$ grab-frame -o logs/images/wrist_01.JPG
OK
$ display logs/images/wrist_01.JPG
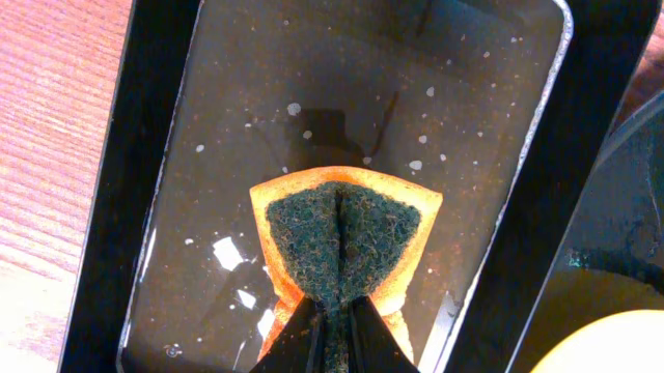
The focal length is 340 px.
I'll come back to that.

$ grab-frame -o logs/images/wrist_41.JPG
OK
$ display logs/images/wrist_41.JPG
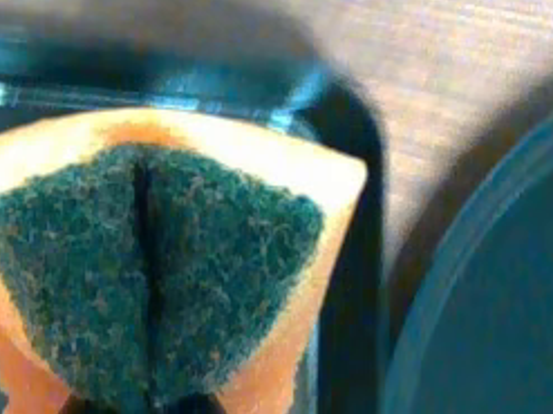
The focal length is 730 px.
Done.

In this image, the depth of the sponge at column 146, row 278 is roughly nine centimetres.
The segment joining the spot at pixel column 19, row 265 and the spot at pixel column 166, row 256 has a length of two centimetres.
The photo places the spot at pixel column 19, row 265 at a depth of nine centimetres.
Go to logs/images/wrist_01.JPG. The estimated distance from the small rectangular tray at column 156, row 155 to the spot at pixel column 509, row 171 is seventeen centimetres.
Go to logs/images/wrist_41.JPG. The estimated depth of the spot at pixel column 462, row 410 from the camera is twenty-six centimetres.
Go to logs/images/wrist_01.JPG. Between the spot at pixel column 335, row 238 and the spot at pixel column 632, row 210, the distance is nineteen centimetres.
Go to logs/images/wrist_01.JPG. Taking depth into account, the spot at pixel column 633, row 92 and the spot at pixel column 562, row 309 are twelve centimetres apart.
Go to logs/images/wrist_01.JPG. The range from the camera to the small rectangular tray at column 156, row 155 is fifteen centimetres.
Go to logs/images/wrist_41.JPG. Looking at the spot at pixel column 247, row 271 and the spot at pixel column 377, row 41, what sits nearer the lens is the spot at pixel column 247, row 271.
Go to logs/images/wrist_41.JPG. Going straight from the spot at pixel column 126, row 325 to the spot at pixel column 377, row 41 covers twenty-one centimetres.
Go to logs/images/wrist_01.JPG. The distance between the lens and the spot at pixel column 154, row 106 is fourteen centimetres.
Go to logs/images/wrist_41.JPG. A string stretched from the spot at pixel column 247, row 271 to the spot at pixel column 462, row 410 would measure nineteen centimetres.
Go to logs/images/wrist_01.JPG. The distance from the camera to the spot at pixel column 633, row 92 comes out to eighteen centimetres.
